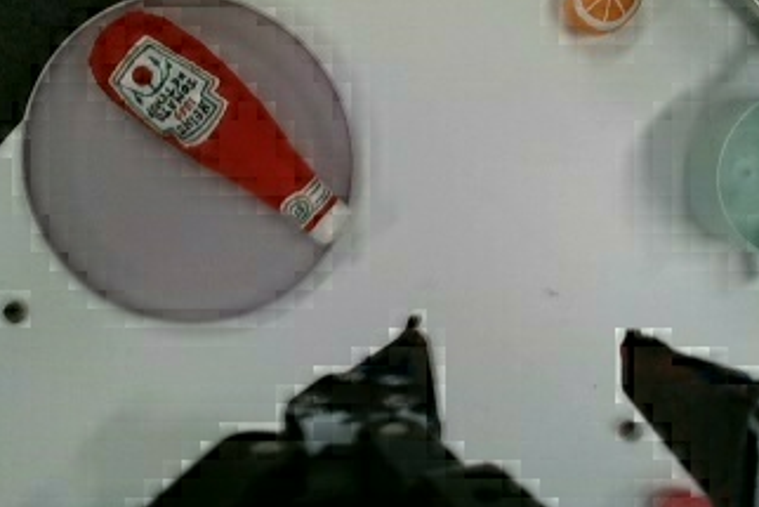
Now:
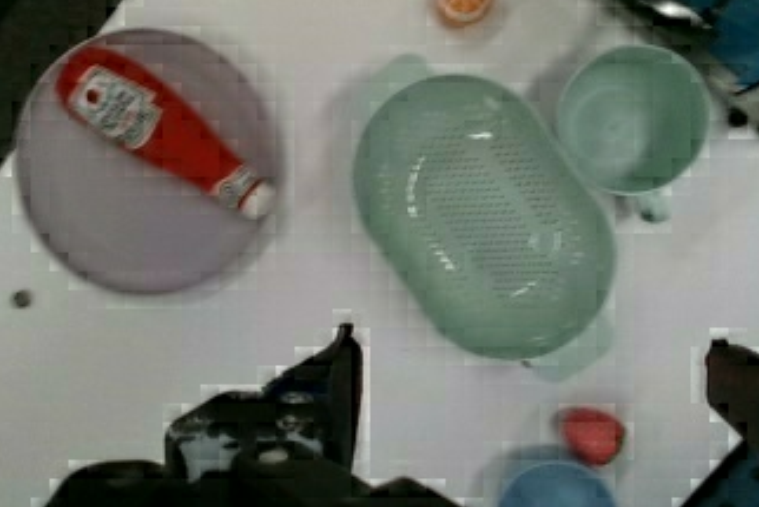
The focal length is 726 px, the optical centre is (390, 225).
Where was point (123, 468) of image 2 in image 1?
on the gripper
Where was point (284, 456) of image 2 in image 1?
on the gripper
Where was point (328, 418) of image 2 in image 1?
on the gripper
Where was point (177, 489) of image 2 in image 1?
on the gripper
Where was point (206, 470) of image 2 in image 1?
on the gripper
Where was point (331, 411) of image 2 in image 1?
on the gripper
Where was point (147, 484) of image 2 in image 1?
on the gripper
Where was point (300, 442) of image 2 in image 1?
on the gripper
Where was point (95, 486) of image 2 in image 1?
on the gripper
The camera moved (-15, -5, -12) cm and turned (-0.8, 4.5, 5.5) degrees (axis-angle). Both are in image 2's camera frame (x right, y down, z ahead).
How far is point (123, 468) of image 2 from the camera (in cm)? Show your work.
In image 1: it moves with the camera, so can't triangulate
Depth: about 9.8 cm
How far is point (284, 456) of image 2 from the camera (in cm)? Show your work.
In image 1: it moves with the camera, so can't triangulate
Depth: about 10.1 cm
